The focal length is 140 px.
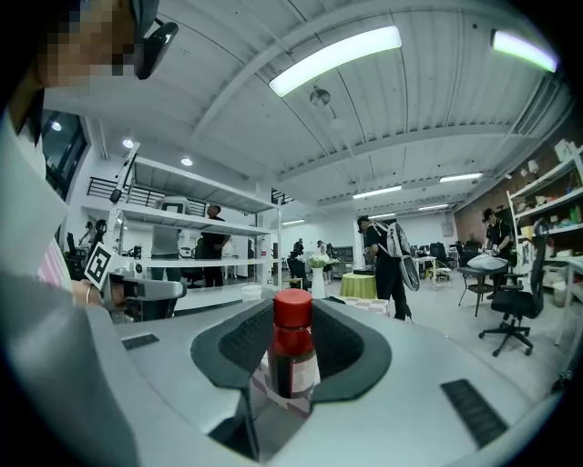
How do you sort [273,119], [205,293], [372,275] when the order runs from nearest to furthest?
1. [205,293]
2. [273,119]
3. [372,275]

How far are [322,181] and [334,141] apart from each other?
4.730 feet

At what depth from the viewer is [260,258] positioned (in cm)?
223.8

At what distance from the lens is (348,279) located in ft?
6.47

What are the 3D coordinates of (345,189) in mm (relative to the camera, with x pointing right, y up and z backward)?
(1546, 1281, -3884)

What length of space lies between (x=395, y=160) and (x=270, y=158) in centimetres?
266.6

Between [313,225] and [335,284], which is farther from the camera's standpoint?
[313,225]

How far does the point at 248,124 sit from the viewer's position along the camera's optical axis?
1.68 meters

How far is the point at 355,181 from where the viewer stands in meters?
3.44

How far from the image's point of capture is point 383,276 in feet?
5.02

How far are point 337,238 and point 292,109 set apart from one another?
446.4 cm

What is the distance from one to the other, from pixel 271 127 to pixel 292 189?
1.95 m

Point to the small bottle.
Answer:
(293,351)

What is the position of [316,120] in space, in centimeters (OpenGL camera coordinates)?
(32.5, 161.6, -166.7)

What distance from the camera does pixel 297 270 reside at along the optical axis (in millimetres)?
2780

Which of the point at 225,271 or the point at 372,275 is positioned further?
the point at 225,271

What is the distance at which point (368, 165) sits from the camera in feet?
8.74

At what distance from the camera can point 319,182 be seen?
3.55 metres
